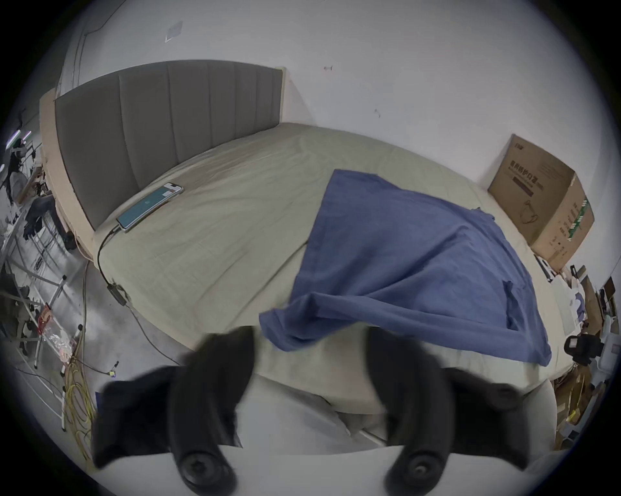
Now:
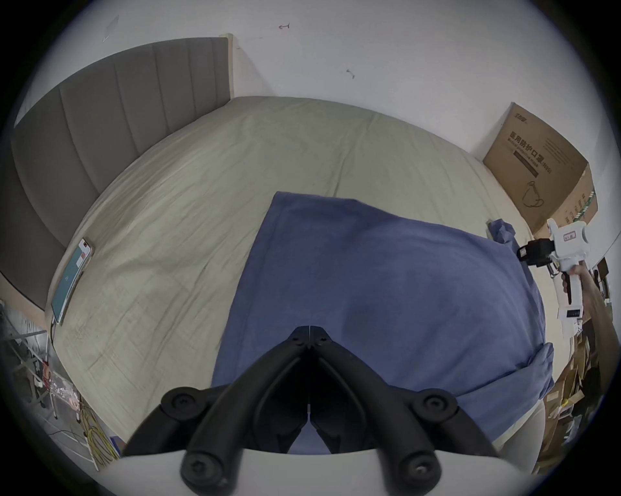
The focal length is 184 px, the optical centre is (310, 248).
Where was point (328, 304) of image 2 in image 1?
[363, 227]
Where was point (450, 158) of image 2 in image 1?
[453, 183]
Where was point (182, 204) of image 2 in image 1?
[267, 176]
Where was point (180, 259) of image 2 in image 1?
[272, 198]
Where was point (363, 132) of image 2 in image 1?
[384, 158]
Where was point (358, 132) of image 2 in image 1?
[381, 158]
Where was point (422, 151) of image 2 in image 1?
[429, 175]
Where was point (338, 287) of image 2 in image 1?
[368, 222]
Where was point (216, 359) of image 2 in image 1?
[297, 241]
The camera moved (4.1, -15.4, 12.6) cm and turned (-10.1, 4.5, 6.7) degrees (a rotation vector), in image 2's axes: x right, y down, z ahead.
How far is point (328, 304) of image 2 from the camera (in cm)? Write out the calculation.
In image 1: (363, 227)
Lens distortion: small
Without the rotation = (363, 227) rotated by (10.1, -4.5, -6.7) degrees = (345, 188)
Shift in y = 188 - 304 = -116 px
Pixels from centre = 188 - 248 = -60 px
Depth = (focal length × move down - pixels from centre × move ahead) / shift = (184 × (-15.4) - (-60) × 12.6) / (-116) = (-2833.6 - (-756)) / (-116) = -2077.6 / (-116) = 17.9 cm
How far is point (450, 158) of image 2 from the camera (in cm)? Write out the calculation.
In image 1: (453, 183)
Lens distortion: too large to triangulate
Estimated depth ≈ 50.3 cm
